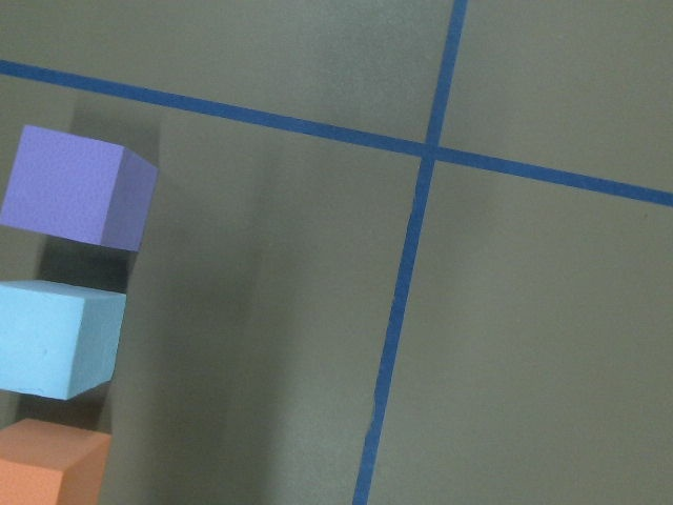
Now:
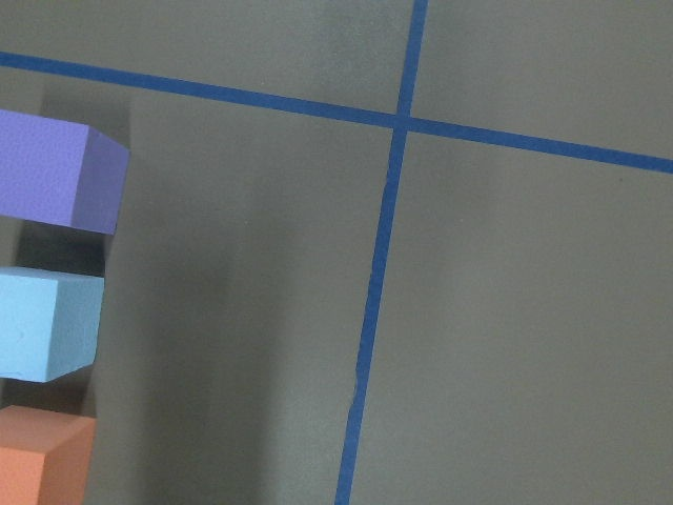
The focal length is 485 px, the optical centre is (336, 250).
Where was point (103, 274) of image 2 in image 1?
[125, 290]
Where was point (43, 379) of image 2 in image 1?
[64, 396]
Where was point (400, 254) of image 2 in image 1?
[423, 282]
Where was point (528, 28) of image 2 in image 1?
[558, 64]
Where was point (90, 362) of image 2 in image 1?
[108, 378]
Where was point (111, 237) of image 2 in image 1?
[136, 254]
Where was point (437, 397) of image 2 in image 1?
[456, 428]
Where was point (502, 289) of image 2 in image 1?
[524, 322]
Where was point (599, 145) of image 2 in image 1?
[626, 182]
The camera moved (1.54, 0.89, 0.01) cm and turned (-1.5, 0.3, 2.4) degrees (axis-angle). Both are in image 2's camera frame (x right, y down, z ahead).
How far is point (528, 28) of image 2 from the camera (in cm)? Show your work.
In image 1: (558, 64)
Lens distortion: small
With the camera's turn undone = (558, 64) rotated by (1.5, -0.3, -2.4) degrees = (549, 41)
Disparity in x = 549 − 528 = 21 px
Pixels from centre = 549 − 336 = 213 px
Depth = (focal length × move right − pixels from centre × move ahead) / disparity = (485 × 1.54 − 213 × 0.01) / 21 = (746.9 − 2.13) / 21 = 744.77 / 21 = 35.5 cm
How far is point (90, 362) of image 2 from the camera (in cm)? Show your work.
In image 1: (108, 378)
Lens distortion: small
With the camera's turn undone = (108, 378) rotated by (1.5, -0.3, -2.4) degrees = (112, 374)
Disparity in x = 112 − 90 = 22 px
Pixels from centre = 112 − 336 = -224 px
Depth = (focal length × move right − pixels from centre × move ahead) / disparity = (485 × 1.54 − (-224) × 0.01) / 22 = (746.9 − (-2.24)) / 22 = 749.14 / 22 = 34.1 cm
